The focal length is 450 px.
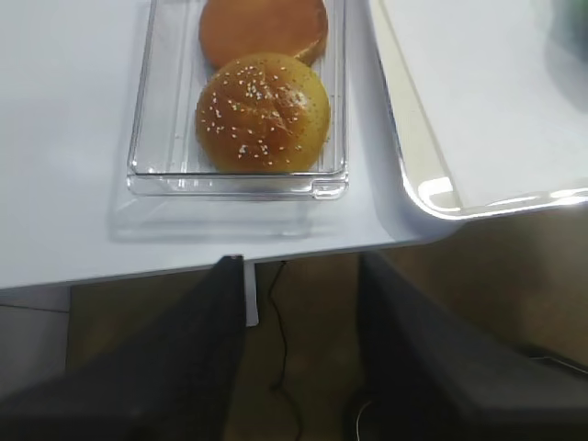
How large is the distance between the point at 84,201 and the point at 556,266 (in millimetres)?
1066

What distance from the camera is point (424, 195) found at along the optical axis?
0.299m

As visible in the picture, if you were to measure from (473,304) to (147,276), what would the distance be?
92.6 centimetres

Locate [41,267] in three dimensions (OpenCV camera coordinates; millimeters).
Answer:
(-174, 47, 311)

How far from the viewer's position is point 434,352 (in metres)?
0.071

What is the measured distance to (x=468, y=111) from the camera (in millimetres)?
316

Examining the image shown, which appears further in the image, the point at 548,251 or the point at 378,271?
the point at 548,251

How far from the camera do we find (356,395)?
3.292ft

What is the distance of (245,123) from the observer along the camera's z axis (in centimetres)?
28.5

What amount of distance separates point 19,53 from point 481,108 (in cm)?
36.2

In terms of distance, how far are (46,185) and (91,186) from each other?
34 millimetres

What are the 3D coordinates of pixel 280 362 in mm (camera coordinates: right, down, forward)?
(-35, 377, 1042)

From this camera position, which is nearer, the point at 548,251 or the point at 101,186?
the point at 101,186

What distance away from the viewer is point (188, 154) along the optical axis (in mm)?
327

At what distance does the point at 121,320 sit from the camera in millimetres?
1095

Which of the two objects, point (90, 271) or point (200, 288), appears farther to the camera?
point (90, 271)

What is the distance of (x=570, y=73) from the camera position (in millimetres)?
318

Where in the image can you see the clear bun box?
[151, 138]
